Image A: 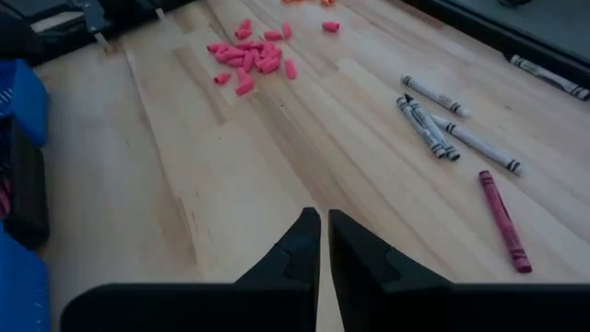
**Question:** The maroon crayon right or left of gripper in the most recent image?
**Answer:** Right.

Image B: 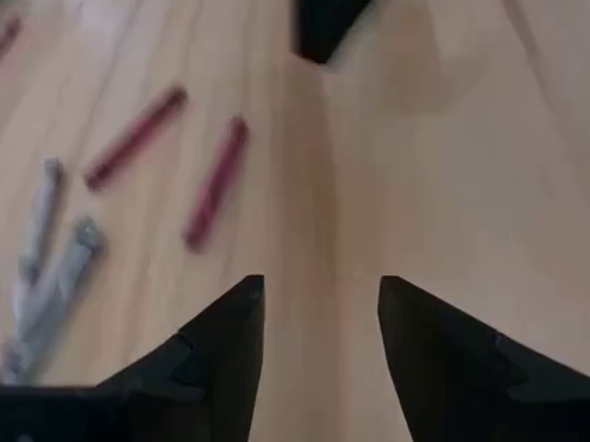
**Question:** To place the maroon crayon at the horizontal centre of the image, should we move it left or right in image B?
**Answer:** Right.

